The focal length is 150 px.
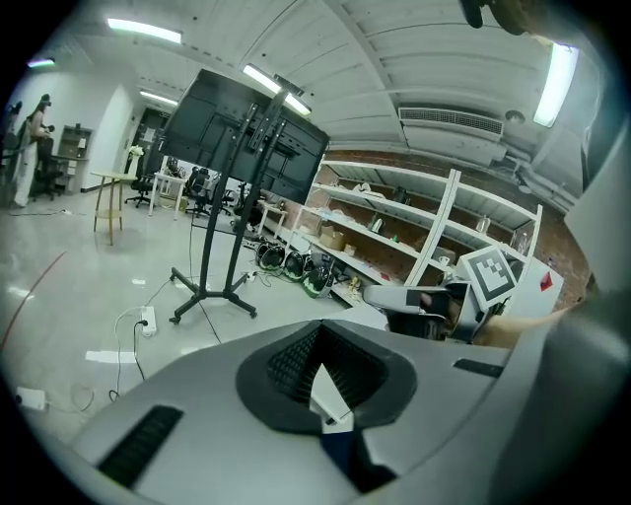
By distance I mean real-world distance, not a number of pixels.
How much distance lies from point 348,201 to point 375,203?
76.6cm

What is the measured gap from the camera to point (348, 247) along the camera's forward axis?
2080 millimetres

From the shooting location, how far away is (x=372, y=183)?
240.8 centimetres

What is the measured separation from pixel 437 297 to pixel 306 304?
5.445 ft

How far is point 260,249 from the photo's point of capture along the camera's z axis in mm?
2069

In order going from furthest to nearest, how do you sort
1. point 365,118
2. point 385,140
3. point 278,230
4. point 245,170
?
point 278,230 → point 385,140 → point 365,118 → point 245,170

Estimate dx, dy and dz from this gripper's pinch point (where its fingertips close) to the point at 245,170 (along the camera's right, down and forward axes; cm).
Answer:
(-50.4, -61.1, 79.6)

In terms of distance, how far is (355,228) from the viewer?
1.866 meters

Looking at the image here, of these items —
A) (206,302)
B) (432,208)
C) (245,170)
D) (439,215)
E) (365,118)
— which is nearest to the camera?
(245,170)

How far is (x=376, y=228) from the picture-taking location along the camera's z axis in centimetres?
182.1

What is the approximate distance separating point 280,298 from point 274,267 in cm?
59.1

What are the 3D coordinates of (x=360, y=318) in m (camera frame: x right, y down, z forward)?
(0.349, 0.554, 1.138)

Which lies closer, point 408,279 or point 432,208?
point 408,279

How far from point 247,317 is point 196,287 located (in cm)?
48.0

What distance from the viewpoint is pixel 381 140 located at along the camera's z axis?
8.001 ft

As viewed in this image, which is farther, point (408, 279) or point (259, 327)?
point (408, 279)

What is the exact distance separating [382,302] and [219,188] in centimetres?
104.4

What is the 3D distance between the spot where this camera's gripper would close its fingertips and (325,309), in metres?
1.747

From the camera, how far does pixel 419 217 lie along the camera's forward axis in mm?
1519

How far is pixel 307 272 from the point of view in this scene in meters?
2.096

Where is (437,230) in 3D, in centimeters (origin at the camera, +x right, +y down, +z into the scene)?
(120.1, -20.4, 126.3)

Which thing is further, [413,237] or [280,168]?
[413,237]

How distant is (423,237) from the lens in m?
1.894

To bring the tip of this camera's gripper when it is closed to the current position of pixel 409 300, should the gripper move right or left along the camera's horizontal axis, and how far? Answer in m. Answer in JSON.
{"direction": "right", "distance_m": 0.101}

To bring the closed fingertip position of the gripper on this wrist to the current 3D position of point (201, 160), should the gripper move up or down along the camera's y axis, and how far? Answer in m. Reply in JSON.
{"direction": "up", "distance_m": 0.639}

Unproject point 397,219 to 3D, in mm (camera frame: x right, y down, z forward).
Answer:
(1246, -484, 2140)

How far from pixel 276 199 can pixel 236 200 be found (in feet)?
5.819
